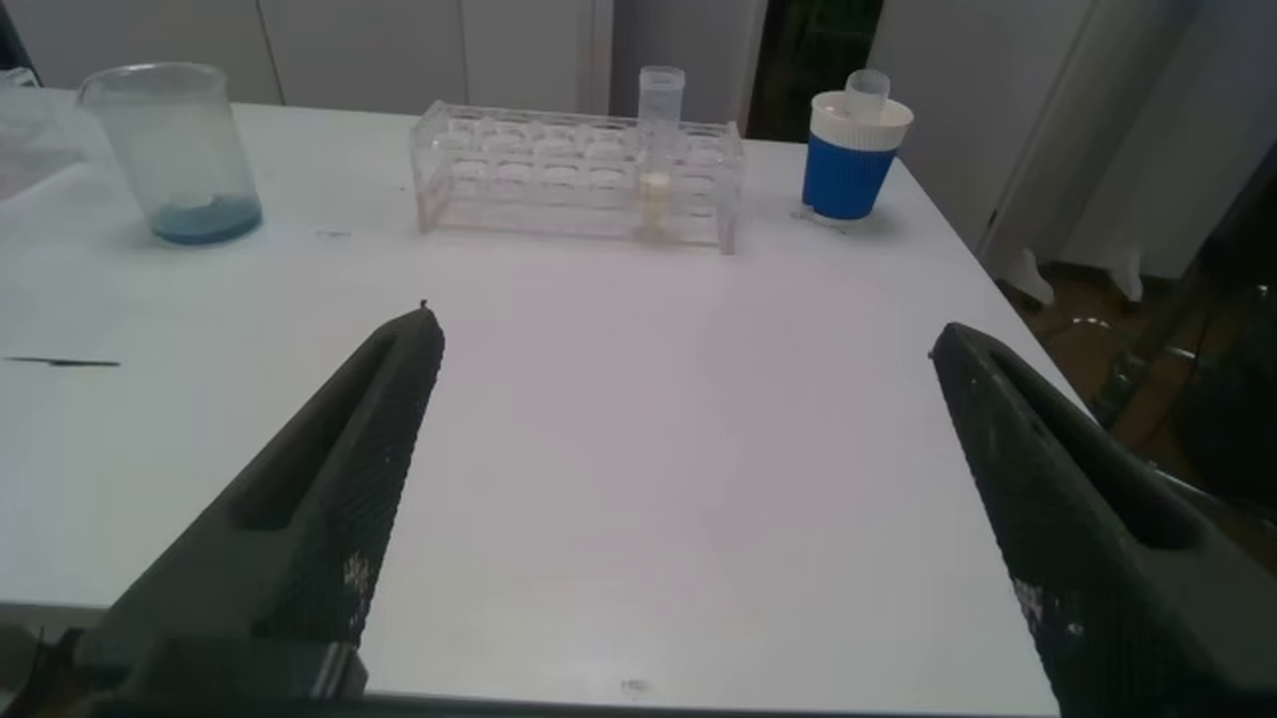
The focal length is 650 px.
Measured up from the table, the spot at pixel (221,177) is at 4.6cm.
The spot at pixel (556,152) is 4.5cm above the table.
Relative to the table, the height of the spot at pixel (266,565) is 18.5cm.
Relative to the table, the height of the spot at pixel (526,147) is 4.8cm.
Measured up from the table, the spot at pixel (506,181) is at 2.6cm.
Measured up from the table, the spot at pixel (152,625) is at 18.6cm.
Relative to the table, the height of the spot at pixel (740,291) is 0.0cm.
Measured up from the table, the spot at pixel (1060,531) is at 18.2cm.
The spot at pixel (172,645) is 18.6cm above the table.
